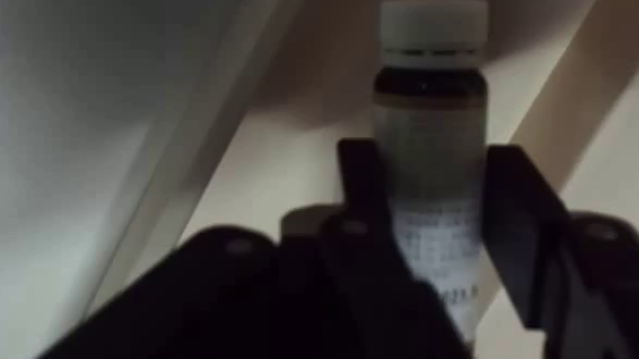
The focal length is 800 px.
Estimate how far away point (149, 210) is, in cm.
19.2
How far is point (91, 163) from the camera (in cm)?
19.3
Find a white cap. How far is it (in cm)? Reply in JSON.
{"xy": [430, 27], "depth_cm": 15.4}
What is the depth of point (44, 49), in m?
0.181
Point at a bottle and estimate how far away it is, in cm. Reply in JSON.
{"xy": [430, 82], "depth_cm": 15.5}
